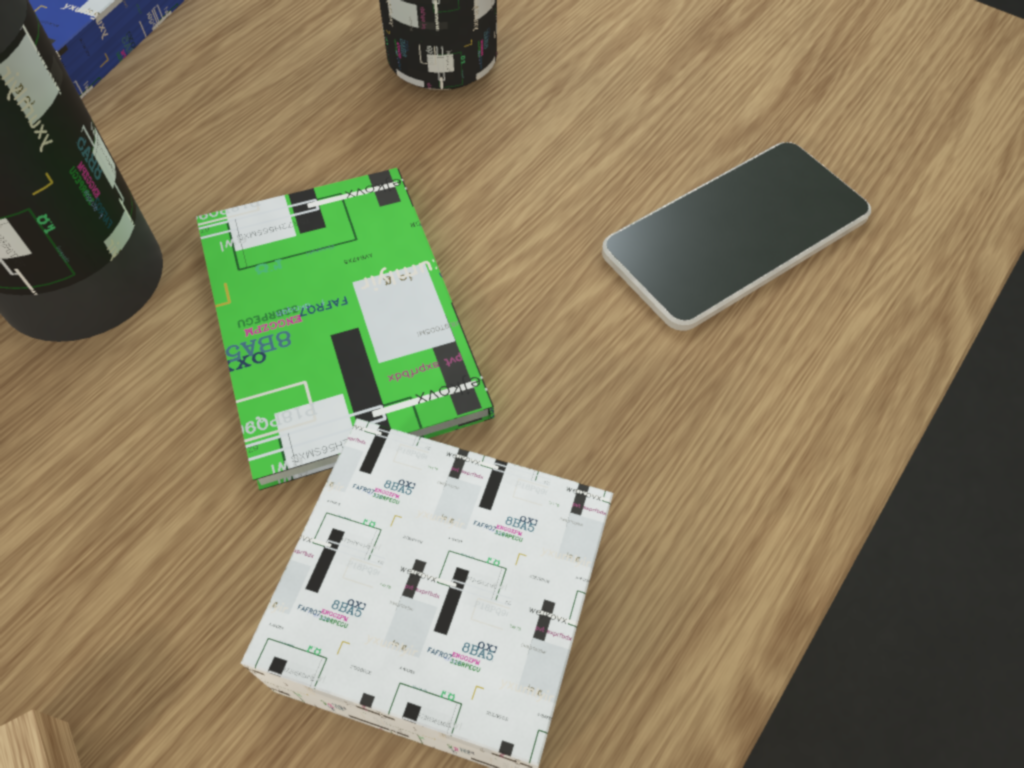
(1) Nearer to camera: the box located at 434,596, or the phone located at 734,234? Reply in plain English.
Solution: That would be the box.
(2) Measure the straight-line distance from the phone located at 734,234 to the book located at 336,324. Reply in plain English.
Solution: It's about 22.6 cm.
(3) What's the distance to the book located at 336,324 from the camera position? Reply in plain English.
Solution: I'd say 42.5 cm.
